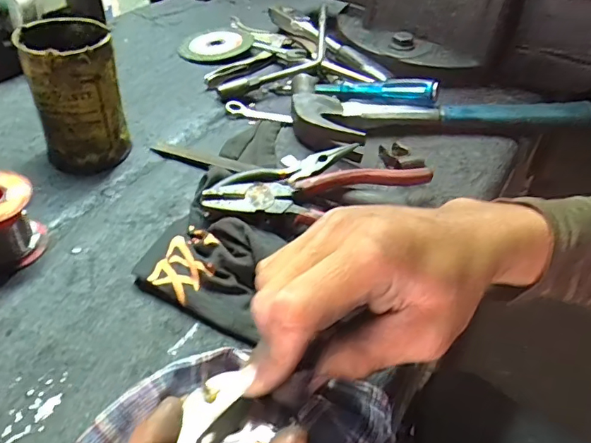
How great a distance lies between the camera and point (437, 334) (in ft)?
0.729

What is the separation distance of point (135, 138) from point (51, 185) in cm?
9.9

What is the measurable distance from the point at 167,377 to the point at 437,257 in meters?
0.174

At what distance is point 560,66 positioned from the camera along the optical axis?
1.893ft

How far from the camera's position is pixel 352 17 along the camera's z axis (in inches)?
27.02

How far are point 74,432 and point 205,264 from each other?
135 millimetres

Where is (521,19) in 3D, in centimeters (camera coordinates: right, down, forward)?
(25.9, -23.2, 56.8)

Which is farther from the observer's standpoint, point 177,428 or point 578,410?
point 578,410

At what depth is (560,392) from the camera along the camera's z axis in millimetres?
1210

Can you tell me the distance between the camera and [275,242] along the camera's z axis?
397 mm

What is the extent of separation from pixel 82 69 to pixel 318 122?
218 mm

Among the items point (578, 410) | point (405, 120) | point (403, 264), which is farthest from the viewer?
point (578, 410)

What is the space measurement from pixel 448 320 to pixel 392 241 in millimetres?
51

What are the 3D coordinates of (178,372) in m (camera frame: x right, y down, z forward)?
(-0.071, 0.091, 0.299)

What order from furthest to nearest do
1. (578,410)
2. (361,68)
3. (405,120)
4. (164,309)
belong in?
(578,410), (361,68), (405,120), (164,309)

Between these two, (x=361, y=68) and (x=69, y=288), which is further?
(x=361, y=68)

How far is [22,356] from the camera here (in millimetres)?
324

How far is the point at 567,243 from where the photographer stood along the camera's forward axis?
277 millimetres

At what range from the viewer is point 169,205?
434 millimetres

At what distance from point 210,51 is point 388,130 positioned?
28.6 cm

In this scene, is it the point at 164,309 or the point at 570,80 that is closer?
the point at 164,309

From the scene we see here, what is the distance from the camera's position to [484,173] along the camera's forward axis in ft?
1.608

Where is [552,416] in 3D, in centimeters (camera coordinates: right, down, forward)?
(61.9, 47.0, 119.2)
